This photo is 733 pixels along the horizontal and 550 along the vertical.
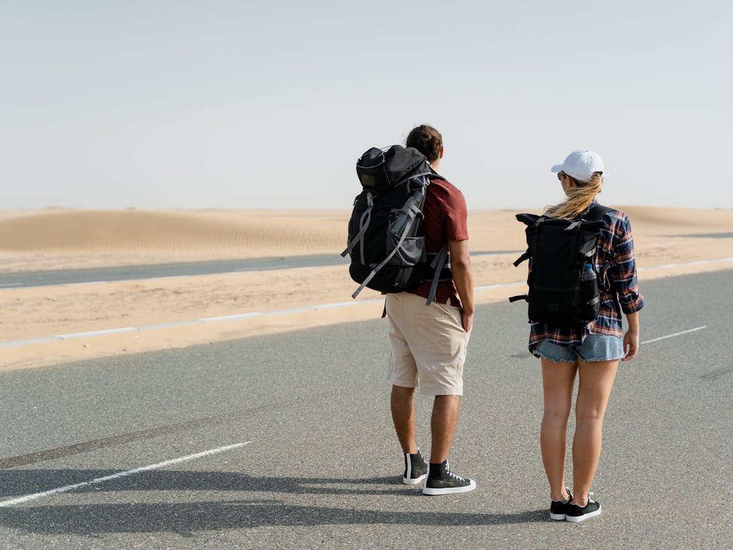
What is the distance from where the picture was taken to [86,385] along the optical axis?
301 inches

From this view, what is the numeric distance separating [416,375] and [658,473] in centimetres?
177

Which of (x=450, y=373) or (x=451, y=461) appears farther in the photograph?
(x=451, y=461)

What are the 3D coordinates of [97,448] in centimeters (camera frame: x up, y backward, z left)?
(-128, -556, 198)

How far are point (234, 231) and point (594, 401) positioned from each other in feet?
152

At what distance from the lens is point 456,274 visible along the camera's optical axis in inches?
168

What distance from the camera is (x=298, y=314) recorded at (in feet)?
41.0

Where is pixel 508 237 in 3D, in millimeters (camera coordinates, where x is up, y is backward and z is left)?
(2660, -53165, -10139)

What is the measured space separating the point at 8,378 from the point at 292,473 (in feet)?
14.7

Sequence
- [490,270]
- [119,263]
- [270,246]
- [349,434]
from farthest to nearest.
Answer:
[270,246] > [119,263] > [490,270] > [349,434]

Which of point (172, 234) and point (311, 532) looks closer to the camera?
point (311, 532)

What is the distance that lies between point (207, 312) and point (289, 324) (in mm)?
2337

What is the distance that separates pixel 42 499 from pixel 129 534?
0.89 meters

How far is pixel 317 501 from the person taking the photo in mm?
4455

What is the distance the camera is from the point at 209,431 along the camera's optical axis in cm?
597

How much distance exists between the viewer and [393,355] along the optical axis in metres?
4.63

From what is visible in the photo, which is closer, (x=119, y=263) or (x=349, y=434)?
(x=349, y=434)

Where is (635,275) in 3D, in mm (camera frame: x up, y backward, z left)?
(0, -3920, -1415)

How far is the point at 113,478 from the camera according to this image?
490 cm

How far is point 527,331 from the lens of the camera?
37.1ft

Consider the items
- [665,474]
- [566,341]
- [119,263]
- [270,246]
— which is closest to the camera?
[566,341]

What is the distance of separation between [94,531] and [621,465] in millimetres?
3356

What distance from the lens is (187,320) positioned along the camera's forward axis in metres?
11.6
